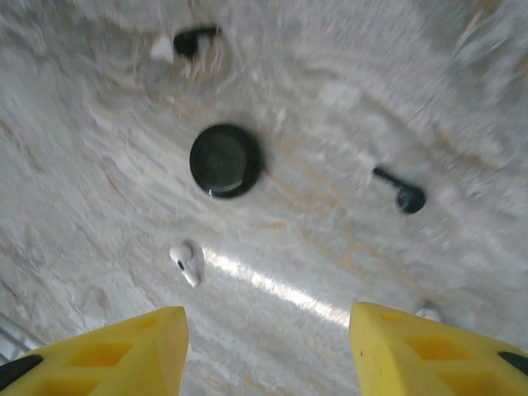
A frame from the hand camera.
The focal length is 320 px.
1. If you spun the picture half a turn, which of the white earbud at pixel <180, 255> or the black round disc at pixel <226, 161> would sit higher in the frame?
The white earbud
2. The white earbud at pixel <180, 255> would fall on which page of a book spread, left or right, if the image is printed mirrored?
Right
